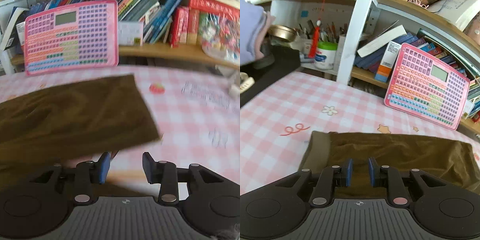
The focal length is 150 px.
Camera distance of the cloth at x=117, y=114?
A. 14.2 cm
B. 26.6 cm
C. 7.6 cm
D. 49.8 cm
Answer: B. 26.6 cm
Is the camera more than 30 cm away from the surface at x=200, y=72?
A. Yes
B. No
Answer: A. Yes
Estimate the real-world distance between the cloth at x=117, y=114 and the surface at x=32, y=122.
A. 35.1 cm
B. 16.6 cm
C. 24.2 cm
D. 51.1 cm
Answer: B. 16.6 cm
